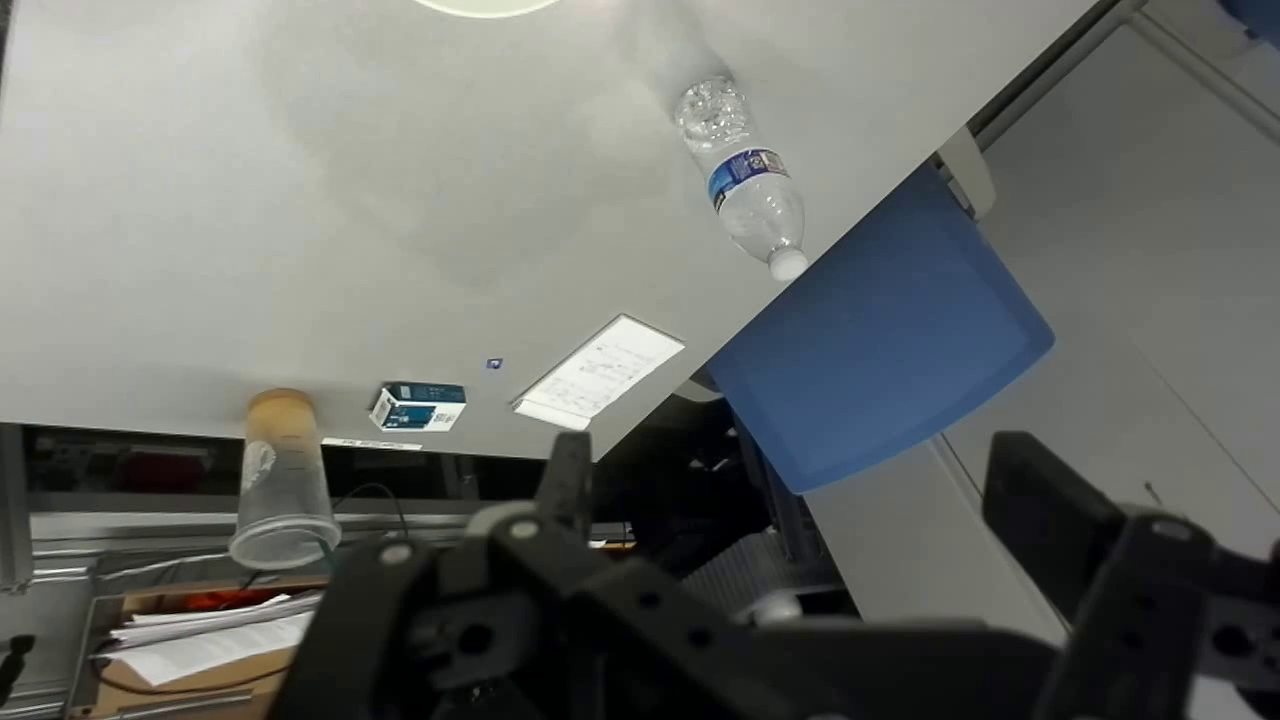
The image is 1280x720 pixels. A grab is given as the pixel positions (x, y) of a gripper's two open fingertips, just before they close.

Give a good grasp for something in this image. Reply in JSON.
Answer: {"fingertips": [[748, 270], [814, 203]]}

